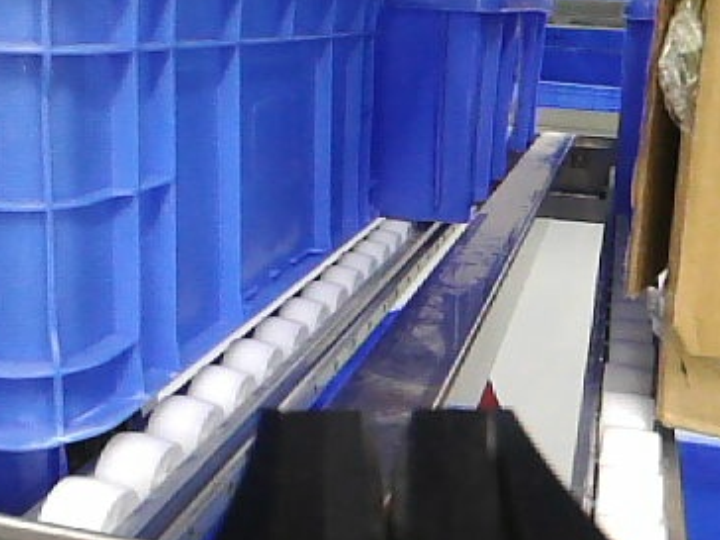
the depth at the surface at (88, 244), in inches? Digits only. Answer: 14.9
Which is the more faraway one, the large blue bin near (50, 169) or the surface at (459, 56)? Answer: surface at (459, 56)
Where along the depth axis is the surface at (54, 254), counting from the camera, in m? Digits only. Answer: 0.363
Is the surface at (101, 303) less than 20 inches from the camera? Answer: Yep.
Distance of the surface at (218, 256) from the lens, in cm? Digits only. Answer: 48.9
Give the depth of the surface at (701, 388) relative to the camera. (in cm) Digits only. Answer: 42.9
